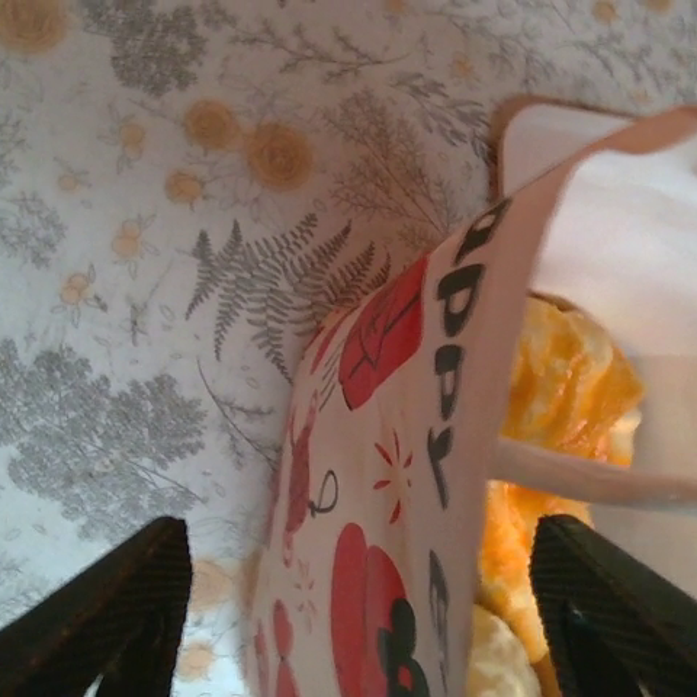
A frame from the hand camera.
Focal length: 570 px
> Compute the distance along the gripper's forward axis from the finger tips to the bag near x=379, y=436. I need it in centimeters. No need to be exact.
4 cm.
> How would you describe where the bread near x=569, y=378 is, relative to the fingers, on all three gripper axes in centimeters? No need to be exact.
Right: 5 cm; up: 0 cm; forward: 5 cm.
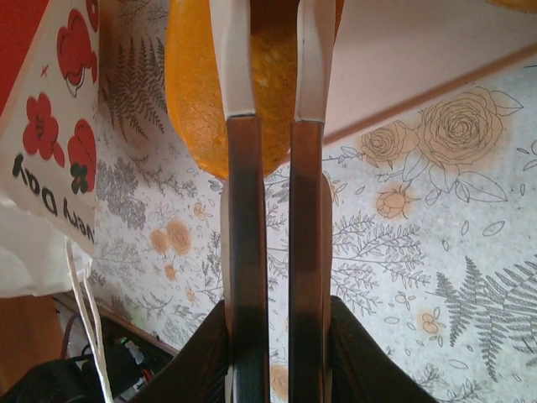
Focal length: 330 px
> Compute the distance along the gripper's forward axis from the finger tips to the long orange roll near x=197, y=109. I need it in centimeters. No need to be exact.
5 cm.
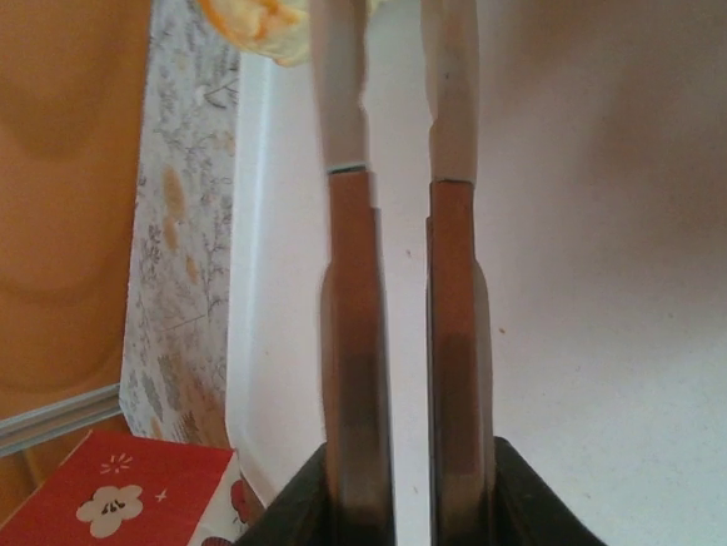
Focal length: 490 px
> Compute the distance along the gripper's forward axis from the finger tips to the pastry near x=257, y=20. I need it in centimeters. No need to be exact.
10 cm.
